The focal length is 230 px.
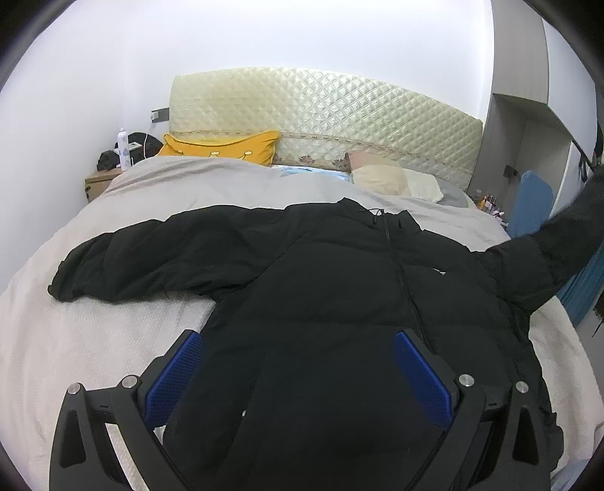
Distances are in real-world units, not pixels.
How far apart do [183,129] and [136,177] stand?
18.84 inches

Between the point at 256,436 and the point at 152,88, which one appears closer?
the point at 256,436

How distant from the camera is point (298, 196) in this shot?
64.8 cm

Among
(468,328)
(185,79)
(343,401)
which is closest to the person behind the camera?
(343,401)

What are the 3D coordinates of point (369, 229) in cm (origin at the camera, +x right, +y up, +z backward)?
(14.7, 7.1, -47.3)

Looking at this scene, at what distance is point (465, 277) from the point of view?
1.280ft

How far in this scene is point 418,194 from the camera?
2.704 feet

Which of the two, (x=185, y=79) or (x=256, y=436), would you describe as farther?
(x=185, y=79)

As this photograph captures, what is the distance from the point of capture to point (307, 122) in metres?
0.967

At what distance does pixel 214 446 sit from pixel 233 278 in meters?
0.230

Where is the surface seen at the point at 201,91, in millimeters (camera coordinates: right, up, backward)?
(-498, 870, -862)

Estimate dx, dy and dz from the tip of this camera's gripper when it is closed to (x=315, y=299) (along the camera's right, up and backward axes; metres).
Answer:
(0.021, -0.014, -0.183)

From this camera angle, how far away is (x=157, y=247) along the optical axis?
0.344 metres

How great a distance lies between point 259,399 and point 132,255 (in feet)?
1.018

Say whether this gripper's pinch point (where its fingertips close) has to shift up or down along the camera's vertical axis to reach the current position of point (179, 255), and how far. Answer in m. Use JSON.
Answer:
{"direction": "up", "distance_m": 0.048}

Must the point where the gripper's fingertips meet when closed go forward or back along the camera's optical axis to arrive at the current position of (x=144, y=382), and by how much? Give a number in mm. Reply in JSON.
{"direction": "back", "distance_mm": 67}

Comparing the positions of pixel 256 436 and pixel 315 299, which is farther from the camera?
pixel 315 299

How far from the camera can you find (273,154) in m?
0.986

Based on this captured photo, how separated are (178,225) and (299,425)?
0.366m

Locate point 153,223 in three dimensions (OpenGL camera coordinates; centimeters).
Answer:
(-27.3, 7.5, -36.9)

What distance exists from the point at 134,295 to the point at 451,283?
0.552m

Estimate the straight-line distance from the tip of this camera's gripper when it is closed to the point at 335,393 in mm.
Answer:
130

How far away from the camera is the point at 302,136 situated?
100.4 centimetres

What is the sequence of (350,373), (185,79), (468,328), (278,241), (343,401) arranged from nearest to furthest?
1. (343,401)
2. (350,373)
3. (468,328)
4. (278,241)
5. (185,79)

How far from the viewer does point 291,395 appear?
8.32 inches

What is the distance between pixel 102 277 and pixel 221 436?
335 mm

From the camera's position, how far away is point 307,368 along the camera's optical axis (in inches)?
9.29
